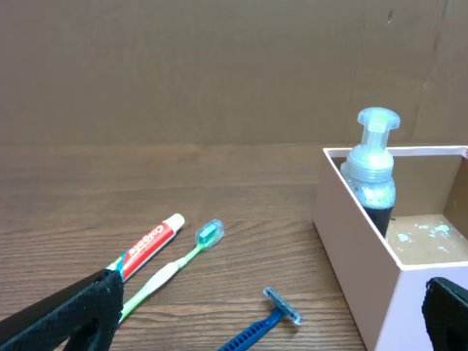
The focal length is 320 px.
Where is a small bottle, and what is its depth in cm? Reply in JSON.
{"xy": [367, 167], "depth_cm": 27.7}
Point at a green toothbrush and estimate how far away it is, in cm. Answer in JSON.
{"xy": [209, 234], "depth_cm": 35.1}
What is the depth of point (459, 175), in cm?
39.5
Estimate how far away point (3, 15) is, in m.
0.47
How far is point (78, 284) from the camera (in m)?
0.08
